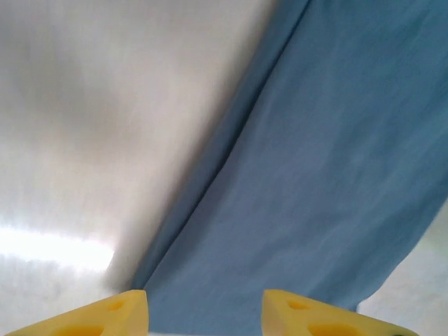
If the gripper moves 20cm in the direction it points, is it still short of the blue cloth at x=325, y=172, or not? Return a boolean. false
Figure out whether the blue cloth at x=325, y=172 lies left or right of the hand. Right, I think.
